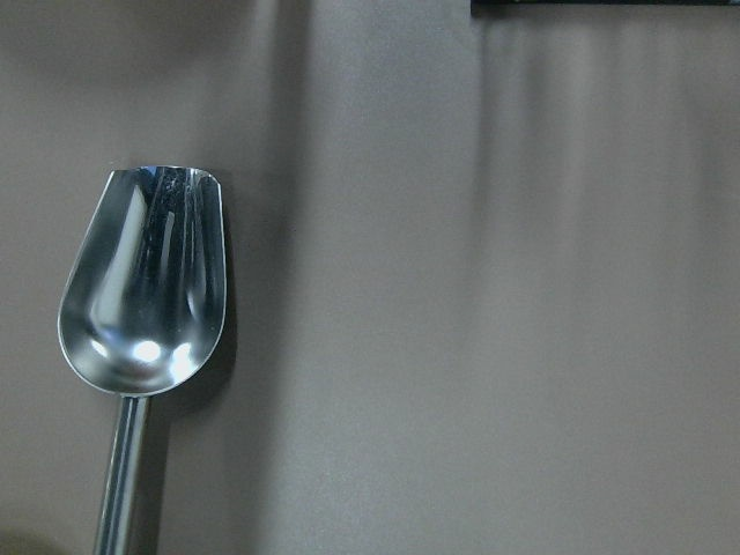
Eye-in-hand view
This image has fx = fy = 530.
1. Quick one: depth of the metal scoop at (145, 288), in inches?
12.6 in.
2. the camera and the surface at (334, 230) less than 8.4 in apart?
Nope.
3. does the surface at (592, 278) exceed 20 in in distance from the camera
Nope.
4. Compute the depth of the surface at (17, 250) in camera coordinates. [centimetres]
35.1 cm.
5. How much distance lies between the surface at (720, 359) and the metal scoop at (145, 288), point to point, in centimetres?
37.0 cm.
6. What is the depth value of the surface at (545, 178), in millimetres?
353 mm.
